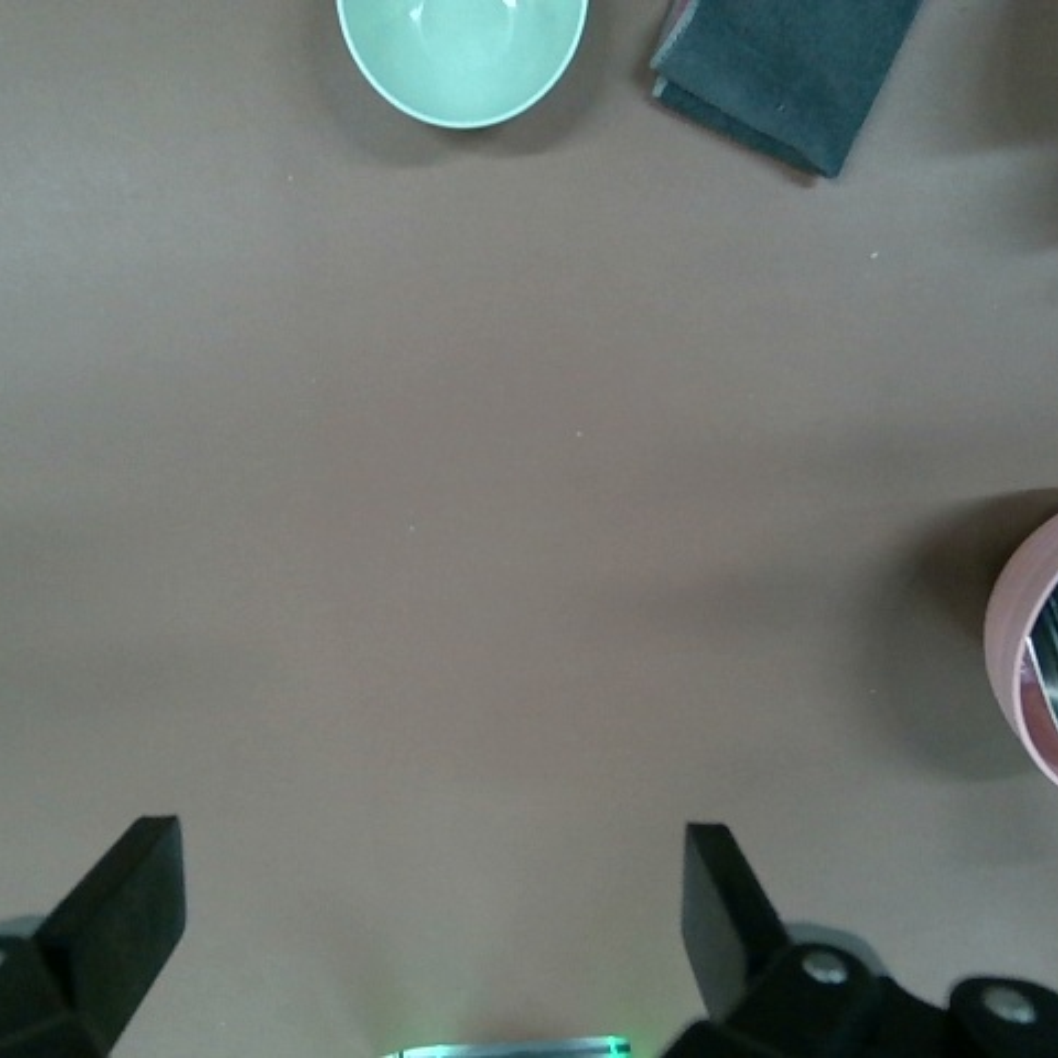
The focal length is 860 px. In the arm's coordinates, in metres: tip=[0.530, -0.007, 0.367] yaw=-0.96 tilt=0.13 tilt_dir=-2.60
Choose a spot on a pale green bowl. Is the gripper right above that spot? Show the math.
Pale green bowl: pixel (459, 65)
Spot straight below the gripper: (478, 480)
Gap right in the image ~ -0.006 m
Gap up in the image ~ 0.228 m
Image right, in the arm's axes = (cos(yaw), sin(yaw)) = (cos(-0.96), sin(-0.96)) = (0.574, -0.819)
Image up, in the arm's axes = (-sin(yaw), cos(yaw)) = (0.819, 0.574)
Move = gap right * image right + gap up * image up = -0.006 * (0.574, -0.819) + 0.228 * (0.819, 0.574) = (0.183, 0.136) m
New position = tip + move = (0.530, -0.007) + (0.183, 0.136) = (0.713, 0.129) m
Length of the move = sqrt(0.183**2 + 0.136**2) = 0.228 m
Lined up (within 0.02 m)? 0.228 >= 0.02, so no
